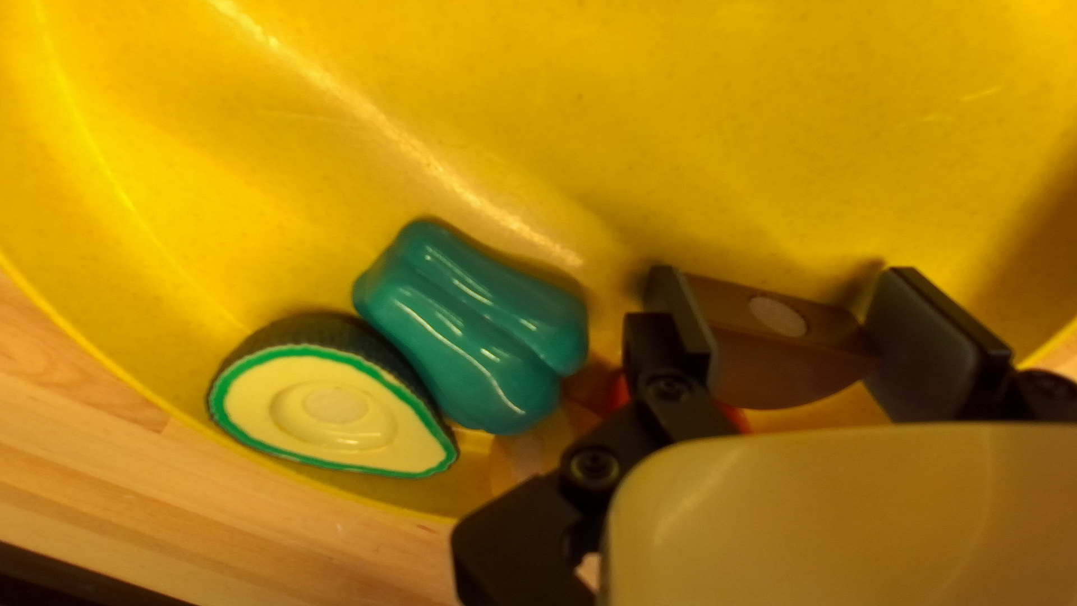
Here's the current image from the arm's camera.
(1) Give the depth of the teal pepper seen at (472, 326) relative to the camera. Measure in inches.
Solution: 5.5
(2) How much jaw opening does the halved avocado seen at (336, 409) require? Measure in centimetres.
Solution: 5.0
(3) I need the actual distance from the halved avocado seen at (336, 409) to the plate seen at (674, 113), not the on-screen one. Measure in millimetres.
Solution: 107
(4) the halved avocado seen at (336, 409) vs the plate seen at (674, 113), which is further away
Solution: halved avocado
